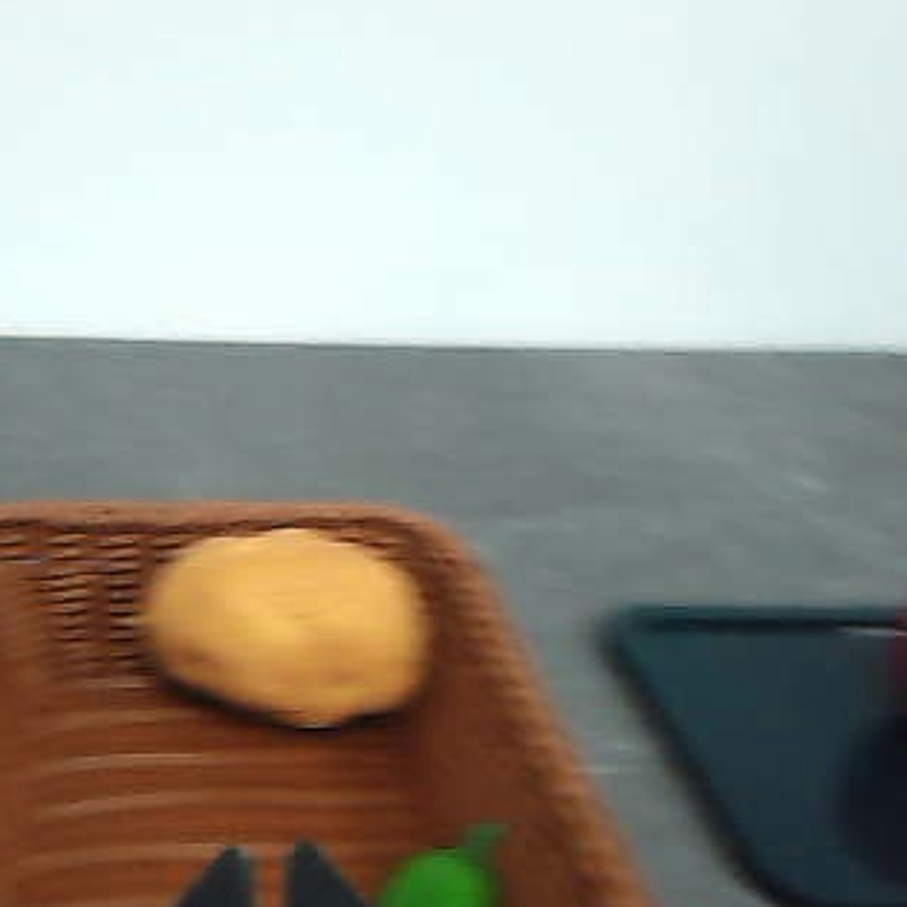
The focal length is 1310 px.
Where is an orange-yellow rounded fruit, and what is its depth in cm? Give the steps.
Location: (290, 625)
Endpoints: (155, 579), (426, 669)
Apparent size = sqrt((426 - 155)^2 + (669 - 579)^2) = 286 px
Actual size ≈ 9.6 cm
Distance from the camera = focal length * actual size / apparent size = 1310 * 9.6 / 286 = 44.0 cm
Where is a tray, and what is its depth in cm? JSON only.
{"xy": [53, 792], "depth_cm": 42.1}
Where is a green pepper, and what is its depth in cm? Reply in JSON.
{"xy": [437, 902], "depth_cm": 34.7}
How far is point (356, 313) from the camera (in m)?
0.77
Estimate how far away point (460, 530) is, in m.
0.61
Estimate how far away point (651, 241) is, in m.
0.78
